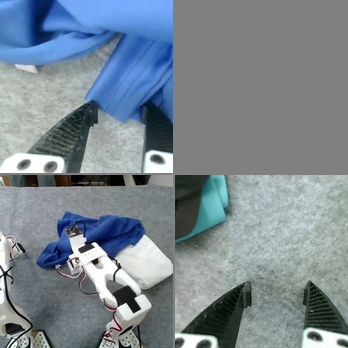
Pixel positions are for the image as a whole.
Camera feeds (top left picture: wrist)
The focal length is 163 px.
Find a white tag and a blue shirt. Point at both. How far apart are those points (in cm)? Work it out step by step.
White tag: pixel (26, 67), depth ≈ 11.8 cm
Blue shirt: pixel (137, 90), depth ≈ 11.4 cm
Difference across the image ≈ 8.1 cm
Depth difference = 11.8 - 11.4 = 0.4 cm
Total distance = √(difference across the image² + depth difference²) = √(8.1² + 0.4²) = 8.1 cm
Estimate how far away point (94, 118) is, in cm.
11.9
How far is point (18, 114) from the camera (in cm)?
13.3
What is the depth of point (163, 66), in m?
0.11
